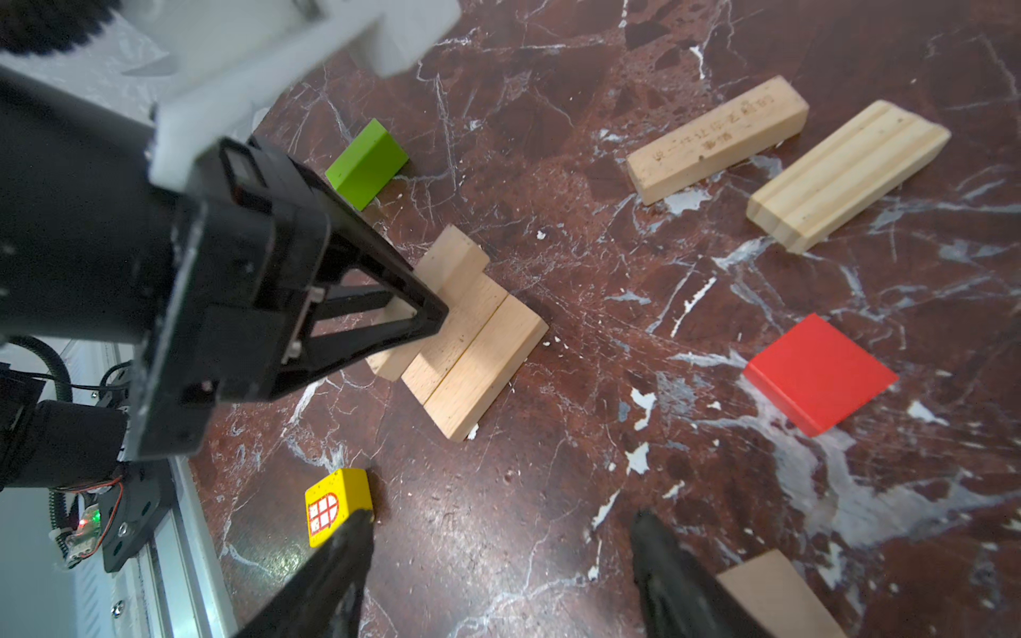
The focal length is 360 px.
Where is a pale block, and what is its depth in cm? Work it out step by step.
Location: (763, 116)
Opposite edges: (705, 114), (731, 164)
Span in the image = √((731 − 705)² + (164 − 114)²) = 56 px
True span ≈ 2.8 cm
Distance from the camera = focal length × true span ÷ span in the image = 360 × 2.8 ÷ 56 = 18.0 cm
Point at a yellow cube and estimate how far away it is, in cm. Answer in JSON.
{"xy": [338, 495], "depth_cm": 19.5}
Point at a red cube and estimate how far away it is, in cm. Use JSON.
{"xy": [813, 373], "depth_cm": 12.9}
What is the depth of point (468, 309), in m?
0.205
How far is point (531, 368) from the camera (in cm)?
19.2
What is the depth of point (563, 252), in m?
0.208
